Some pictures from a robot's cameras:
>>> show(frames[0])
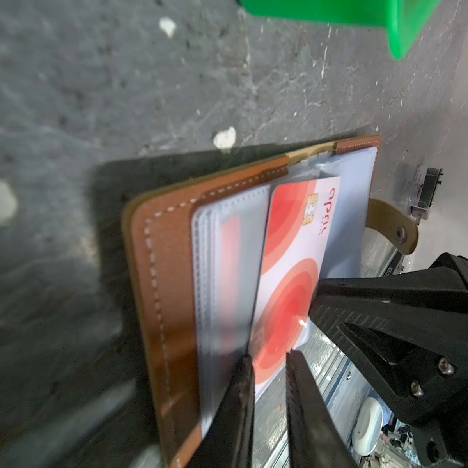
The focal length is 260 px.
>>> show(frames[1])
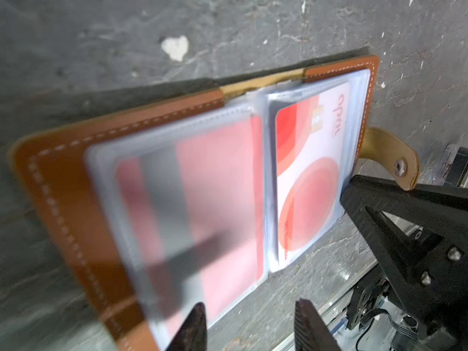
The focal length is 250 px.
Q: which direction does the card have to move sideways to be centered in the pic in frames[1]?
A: Left
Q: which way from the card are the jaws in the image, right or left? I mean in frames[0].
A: Left
